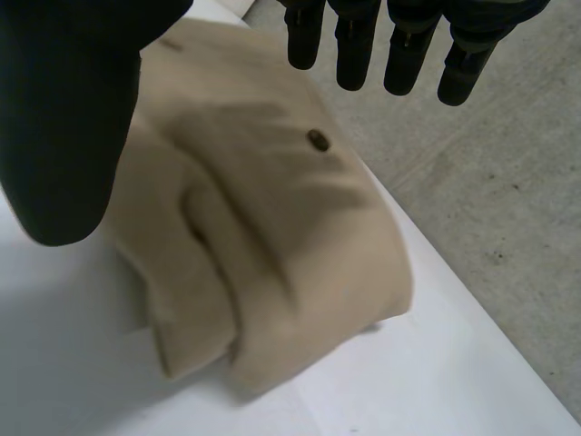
What is the depth value of the surface at [559, 400]?
A. 1041 millimetres
B. 558 millimetres
B. 558 millimetres
What is the depth value of the surface at [502, 130]?
A. 1038 millimetres
B. 1800 millimetres
C. 599 millimetres
D. 3120 millimetres
C. 599 millimetres
What is the depth value of the surface at [543, 327]?
A. 265 millimetres
B. 569 millimetres
C. 124 millimetres
D. 1219 millimetres
B. 569 millimetres
What is the depth value of the surface at [425, 168]?
A. 1037 millimetres
B. 427 millimetres
C. 666 millimetres
C. 666 millimetres
What is the depth value of the surface at [458, 408]?
A. 285 millimetres
B. 536 millimetres
C. 1888 millimetres
D. 1006 millimetres
A. 285 millimetres
What is the depth value of the surface at [530, 350]?
A. 965 millimetres
B. 578 millimetres
B. 578 millimetres
